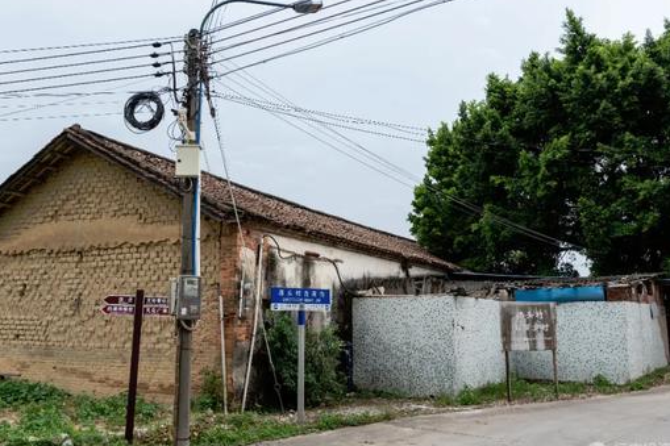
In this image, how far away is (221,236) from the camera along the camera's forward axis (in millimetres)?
12465

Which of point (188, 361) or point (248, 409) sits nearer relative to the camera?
point (188, 361)

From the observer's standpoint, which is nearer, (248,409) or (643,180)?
(248,409)

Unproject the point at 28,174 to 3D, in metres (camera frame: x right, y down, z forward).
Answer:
(-7.01, -1.11, 14.87)

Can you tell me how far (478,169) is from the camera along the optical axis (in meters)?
23.2

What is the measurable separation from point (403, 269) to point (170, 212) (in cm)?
736

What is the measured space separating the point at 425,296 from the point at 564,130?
10.2m

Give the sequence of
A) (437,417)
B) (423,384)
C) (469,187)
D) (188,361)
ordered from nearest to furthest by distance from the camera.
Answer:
(188,361)
(437,417)
(423,384)
(469,187)

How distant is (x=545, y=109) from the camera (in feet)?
71.6

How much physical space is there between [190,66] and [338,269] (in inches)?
275

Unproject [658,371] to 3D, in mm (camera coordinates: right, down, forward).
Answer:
(8794, 4034, 18079)

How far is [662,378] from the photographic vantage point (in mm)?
17404

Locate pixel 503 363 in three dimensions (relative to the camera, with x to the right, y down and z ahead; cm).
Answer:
(408, 341, 1607)

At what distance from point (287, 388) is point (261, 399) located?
0.52m

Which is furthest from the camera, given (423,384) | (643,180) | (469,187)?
(469,187)

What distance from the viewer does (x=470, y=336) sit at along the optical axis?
1442 centimetres

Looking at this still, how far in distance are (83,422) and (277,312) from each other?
4.01 m

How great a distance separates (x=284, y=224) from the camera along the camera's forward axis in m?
13.3

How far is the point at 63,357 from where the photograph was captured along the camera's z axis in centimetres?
1391

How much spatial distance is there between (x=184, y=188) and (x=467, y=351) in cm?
791

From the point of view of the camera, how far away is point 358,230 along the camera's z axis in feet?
66.3

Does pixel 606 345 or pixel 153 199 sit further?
pixel 606 345

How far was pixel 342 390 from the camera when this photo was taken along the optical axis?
45.0 ft
